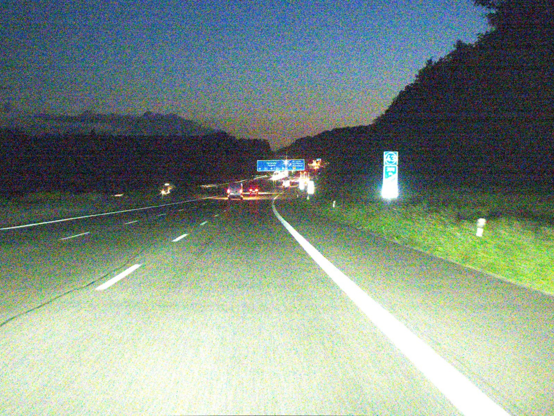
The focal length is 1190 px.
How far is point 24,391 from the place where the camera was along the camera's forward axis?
907 centimetres

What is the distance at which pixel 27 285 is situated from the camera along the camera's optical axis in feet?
64.1

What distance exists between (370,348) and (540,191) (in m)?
26.3

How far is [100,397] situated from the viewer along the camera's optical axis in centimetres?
894

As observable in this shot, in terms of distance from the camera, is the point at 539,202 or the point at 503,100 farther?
the point at 503,100

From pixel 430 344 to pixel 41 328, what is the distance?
437 cm

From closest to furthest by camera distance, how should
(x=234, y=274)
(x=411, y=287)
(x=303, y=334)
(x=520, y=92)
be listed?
(x=303, y=334)
(x=411, y=287)
(x=234, y=274)
(x=520, y=92)

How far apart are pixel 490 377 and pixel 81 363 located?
11.9 ft

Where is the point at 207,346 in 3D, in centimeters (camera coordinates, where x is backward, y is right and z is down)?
(-1192, -70, 138)

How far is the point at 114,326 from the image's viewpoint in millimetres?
13507

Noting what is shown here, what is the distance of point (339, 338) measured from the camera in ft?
41.6

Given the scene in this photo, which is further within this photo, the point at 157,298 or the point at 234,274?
the point at 234,274

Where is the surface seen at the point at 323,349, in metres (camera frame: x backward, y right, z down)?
(-11.83, 0.47, 1.40)

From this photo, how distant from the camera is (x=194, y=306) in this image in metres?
16.2

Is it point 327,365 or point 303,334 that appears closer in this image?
point 327,365

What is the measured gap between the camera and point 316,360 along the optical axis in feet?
36.3

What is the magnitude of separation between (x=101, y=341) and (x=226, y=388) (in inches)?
127

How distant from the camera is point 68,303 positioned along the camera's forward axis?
16402 mm

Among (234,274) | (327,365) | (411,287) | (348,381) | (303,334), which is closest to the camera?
(348,381)

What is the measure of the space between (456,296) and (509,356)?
6.57 meters

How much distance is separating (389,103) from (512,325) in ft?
143

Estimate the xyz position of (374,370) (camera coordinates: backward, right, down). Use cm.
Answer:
(-1046, 86, 142)

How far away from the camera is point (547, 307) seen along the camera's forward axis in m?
16.5
